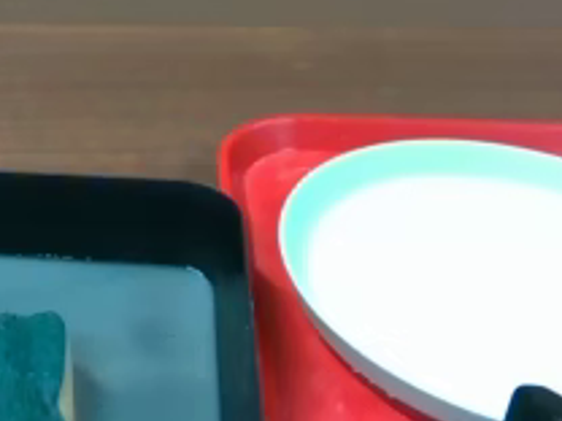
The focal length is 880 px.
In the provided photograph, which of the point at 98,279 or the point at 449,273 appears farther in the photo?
the point at 449,273

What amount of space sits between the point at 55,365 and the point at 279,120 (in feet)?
0.74

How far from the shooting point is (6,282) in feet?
1.19

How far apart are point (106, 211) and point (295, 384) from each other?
0.10 metres

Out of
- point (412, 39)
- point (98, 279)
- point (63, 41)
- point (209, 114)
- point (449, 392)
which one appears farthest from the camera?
point (412, 39)

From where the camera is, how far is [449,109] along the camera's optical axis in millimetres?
544

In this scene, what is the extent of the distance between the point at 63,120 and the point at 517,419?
421mm

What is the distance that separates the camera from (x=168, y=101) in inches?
20.51

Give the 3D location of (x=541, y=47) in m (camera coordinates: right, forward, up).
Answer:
(0.168, 0.631, 0.110)

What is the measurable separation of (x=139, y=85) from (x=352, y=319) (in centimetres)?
22.8

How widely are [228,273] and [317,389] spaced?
0.06 m

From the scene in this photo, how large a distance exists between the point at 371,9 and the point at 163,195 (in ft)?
1.03

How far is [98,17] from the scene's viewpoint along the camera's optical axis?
60.4cm

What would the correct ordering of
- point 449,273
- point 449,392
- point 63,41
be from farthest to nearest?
1. point 63,41
2. point 449,273
3. point 449,392

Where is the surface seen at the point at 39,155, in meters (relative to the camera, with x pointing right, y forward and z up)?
(-0.127, 0.454, 0.029)

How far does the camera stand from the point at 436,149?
464mm

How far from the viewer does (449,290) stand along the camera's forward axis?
15.73 inches

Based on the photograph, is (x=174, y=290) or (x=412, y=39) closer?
(x=174, y=290)

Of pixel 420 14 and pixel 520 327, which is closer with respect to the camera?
pixel 520 327

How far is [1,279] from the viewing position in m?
0.36

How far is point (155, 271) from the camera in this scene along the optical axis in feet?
1.25

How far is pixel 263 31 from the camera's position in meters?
0.62

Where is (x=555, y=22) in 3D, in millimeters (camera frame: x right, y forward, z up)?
(185, 662, 132)
